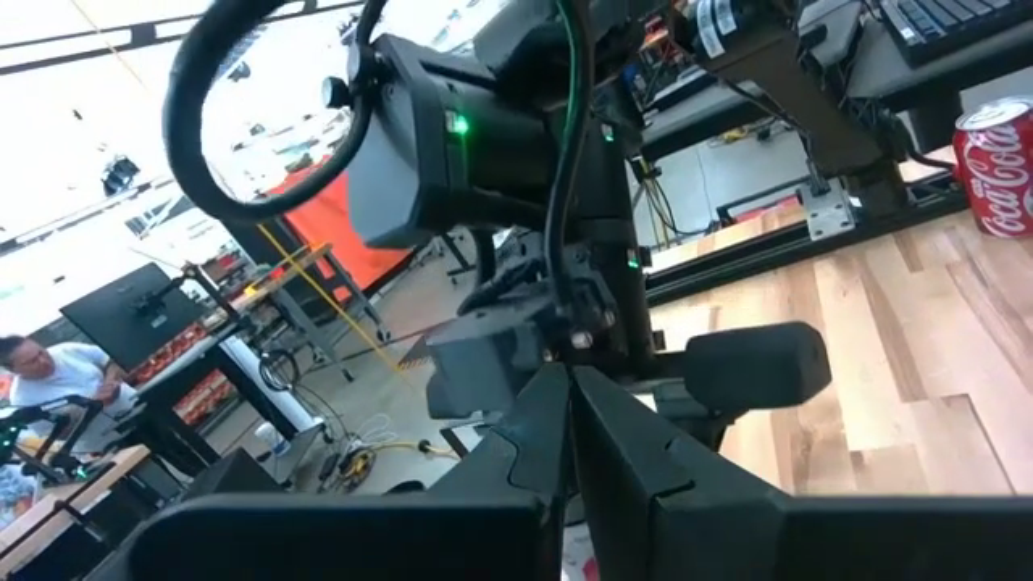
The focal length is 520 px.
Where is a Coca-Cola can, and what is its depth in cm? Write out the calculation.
Location: (995, 128)
Edge pixels: (993, 102), (993, 234)
Span in pixels = 234 − 102 = 132 px
True span ≈ 12.6 cm
Distance = focal length × true span ÷ span in pixels = 520 × 12.6 ÷ 132 = 49.6 cm
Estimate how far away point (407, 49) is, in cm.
19.3
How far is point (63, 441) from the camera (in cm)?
250.5
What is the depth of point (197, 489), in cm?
219.3
